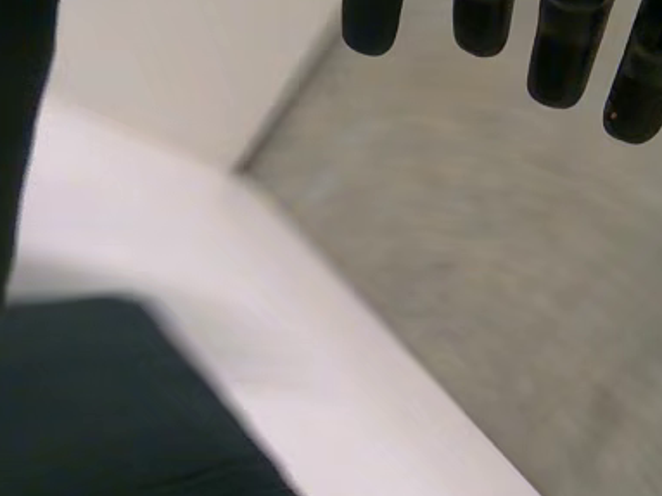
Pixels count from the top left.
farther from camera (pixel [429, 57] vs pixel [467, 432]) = pixel [429, 57]
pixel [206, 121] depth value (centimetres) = 92.0
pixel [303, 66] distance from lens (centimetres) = 96.7
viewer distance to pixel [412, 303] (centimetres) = 79.6
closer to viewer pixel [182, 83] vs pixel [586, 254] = pixel [586, 254]
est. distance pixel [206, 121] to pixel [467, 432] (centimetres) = 52.5
